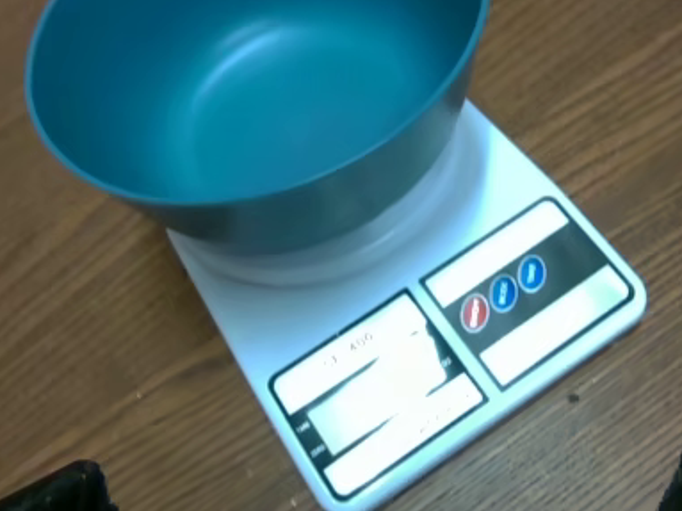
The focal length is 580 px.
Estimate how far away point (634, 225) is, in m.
0.259
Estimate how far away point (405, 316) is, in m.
0.233
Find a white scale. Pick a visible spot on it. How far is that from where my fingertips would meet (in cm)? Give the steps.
Where the fingertips would meet: at (389, 496), depth ~ 9.5 cm
White scale: at (403, 328), depth ~ 23.2 cm
Forward = object depth - fingertip depth = 23.2 - 9.5 = 13.7 cm
Right of the fingertips ~ 0.4 cm
Down from the fingertips ~ -1.9 cm
Total distance = sqrt(forward**2 + right**2 + down**2) = sqrt(13.7**2 + 0.4**2 + (-1.9)**2) = 13.8 cm
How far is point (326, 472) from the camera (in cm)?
21.5
